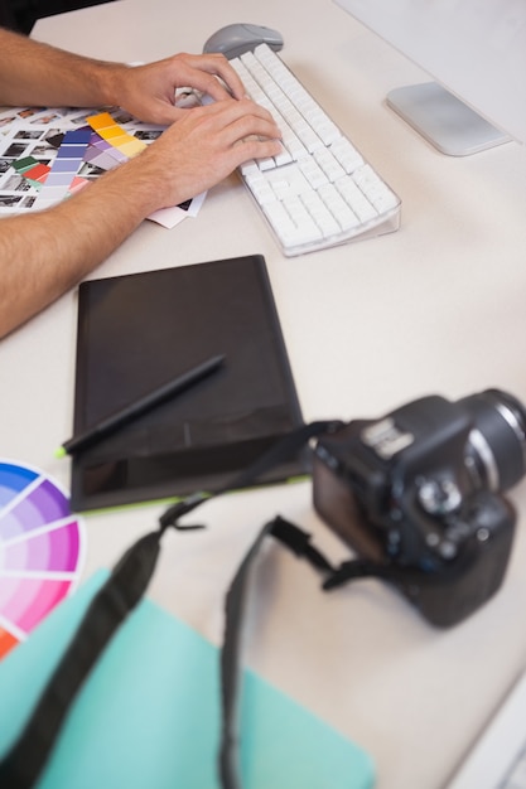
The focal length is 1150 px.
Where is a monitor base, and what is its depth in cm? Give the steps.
Position in the image: (444, 120)
Edges: (391, 91), (501, 144)
Apparent span = √((501 - 391)² + (144 - 91)²) = 122 px
Actual span ≈ 14.0 cm
Depth = focal length × actual span / apparent span = 1150 × 14.0 / 122 = 132.0 cm
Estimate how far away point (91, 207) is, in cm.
120.3
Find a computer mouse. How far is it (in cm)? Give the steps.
Position in the image: (242, 39)
Edges: (204, 44), (281, 35)
Apparent span = √((281 - 204)² + (44 - 35)²) = 78 px
Actual span ≈ 10.0 cm
Depth = focal length × actual span / apparent span = 1150 × 10.0 / 78 = 147.4 cm
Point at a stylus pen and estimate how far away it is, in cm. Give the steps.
Position in the image: (140, 407)
Edges: (58, 455), (223, 357)
Apparent span = √((223 - 58)² + (455 - 357)²) = 192 px
Actual span ≈ 17.3 cm
Depth = focal length × actual span / apparent span = 1150 × 17.3 / 192 = 103.6 cm
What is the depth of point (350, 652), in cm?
89.4
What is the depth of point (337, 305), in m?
1.125
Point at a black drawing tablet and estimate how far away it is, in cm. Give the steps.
Position in the image: (163, 352)
Edges: (120, 503), (239, 259)
Apparent span = √((239 - 120)² + (503 - 259)²) = 271 px
Actual span ≈ 25.3 cm
Depth = focal length × actual span / apparent span = 1150 × 25.3 / 271 = 107.4 cm
